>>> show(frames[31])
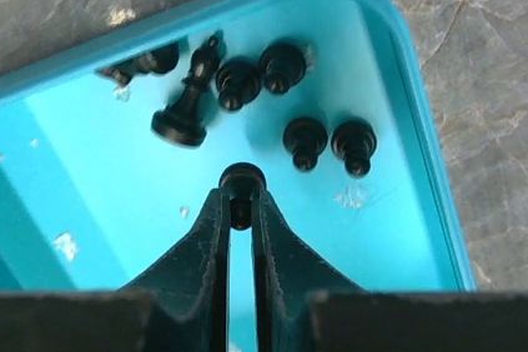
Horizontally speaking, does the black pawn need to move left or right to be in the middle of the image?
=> Left.
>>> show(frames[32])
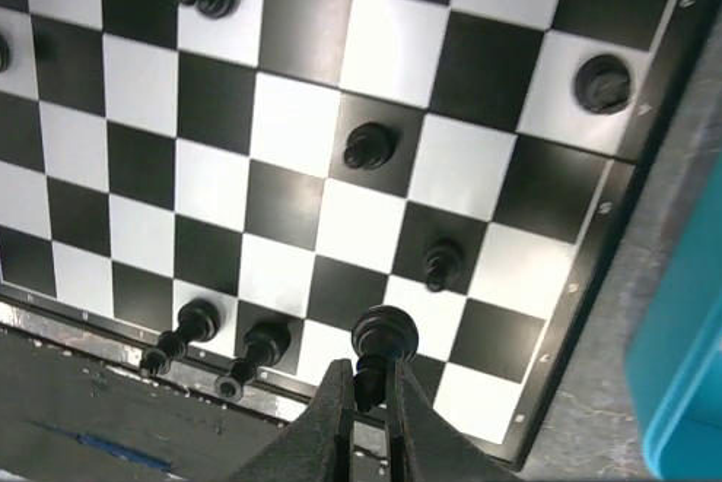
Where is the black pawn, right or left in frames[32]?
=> Left.
